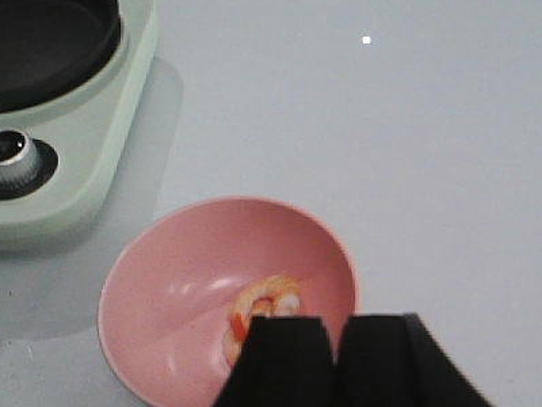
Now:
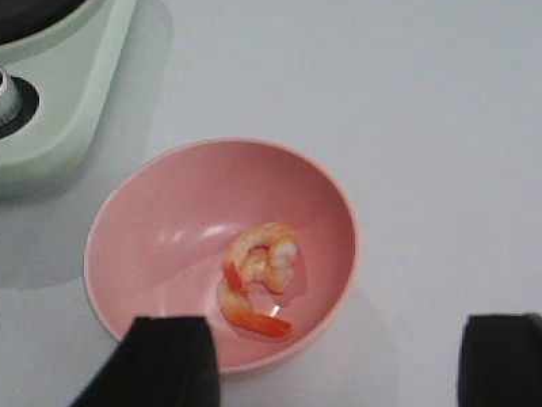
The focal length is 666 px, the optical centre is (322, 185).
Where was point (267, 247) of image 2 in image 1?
[271, 299]
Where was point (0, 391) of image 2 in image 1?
out of view
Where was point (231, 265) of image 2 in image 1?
[236, 316]
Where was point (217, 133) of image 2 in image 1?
[224, 190]
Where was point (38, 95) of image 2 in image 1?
[57, 156]
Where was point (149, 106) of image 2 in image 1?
[160, 164]
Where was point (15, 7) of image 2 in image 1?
[36, 73]
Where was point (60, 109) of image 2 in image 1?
[77, 169]
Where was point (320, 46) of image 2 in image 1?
[322, 107]
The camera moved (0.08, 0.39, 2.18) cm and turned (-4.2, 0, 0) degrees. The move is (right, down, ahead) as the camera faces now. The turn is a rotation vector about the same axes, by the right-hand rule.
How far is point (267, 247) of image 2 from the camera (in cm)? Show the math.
In image 1: (271, 299)
Lens distortion: small
Without the rotation = (271, 299) rotated by (4.2, 0, 0) degrees = (271, 249)
Disparity in x = 271 − 267 = 4 px, too small to triangulate
Depth ≈ 37.7 cm
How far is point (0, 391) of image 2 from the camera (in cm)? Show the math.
In image 1: out of view, so can't triangulate
Depth ≈ 34.6 cm
